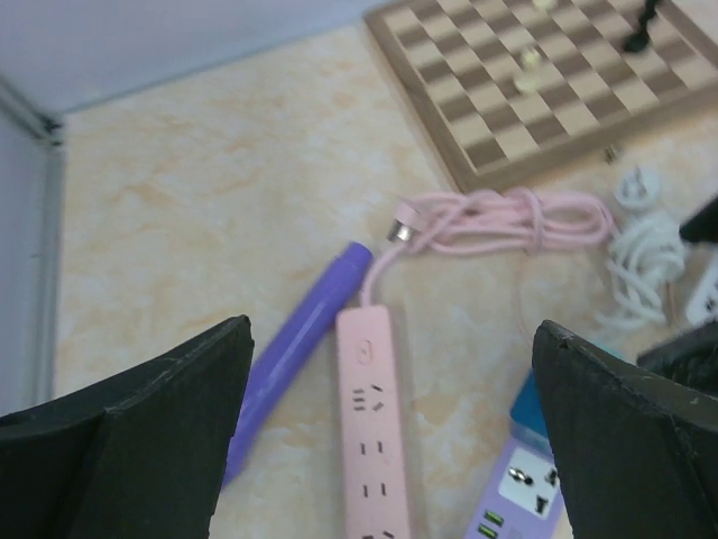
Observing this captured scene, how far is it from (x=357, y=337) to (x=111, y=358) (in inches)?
9.28

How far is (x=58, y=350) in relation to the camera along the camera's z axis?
468 mm

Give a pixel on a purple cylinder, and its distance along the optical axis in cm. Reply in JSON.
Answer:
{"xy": [301, 331], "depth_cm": 39.2}

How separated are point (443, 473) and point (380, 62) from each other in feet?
1.432

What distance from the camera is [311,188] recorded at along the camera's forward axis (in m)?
0.494

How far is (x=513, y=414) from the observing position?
281 mm

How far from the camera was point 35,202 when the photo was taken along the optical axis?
1.975 ft

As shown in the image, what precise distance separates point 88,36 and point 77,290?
0.295 metres

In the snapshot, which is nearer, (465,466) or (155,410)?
(155,410)

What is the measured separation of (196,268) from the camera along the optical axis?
478mm

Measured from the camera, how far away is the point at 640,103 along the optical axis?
17.06 inches

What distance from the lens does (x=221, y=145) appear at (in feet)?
1.783

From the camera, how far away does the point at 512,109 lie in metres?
0.457

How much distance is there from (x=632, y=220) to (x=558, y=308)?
0.093m

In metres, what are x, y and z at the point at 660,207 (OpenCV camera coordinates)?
(0.267, -0.055, 0.412)

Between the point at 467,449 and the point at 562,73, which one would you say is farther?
the point at 562,73

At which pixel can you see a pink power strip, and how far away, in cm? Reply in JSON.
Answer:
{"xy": [371, 427], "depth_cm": 35.2}

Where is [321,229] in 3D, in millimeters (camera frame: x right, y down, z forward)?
(-35, -38, 469)
